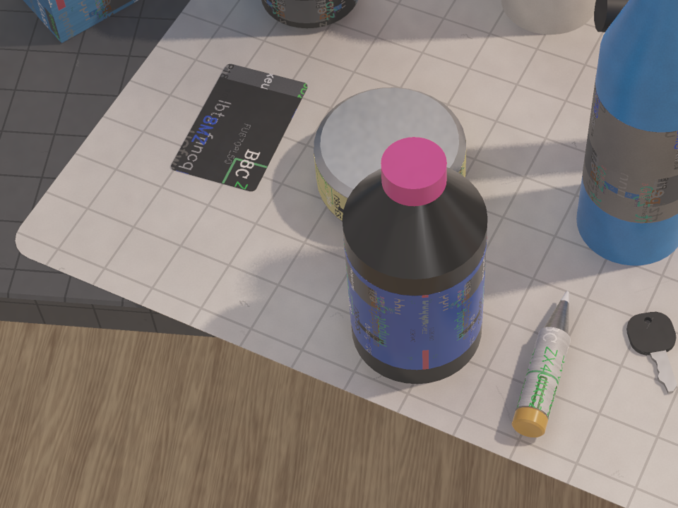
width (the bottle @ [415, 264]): 7cm.
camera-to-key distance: 77cm.
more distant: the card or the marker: The card.
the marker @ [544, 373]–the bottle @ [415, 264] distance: 11cm.
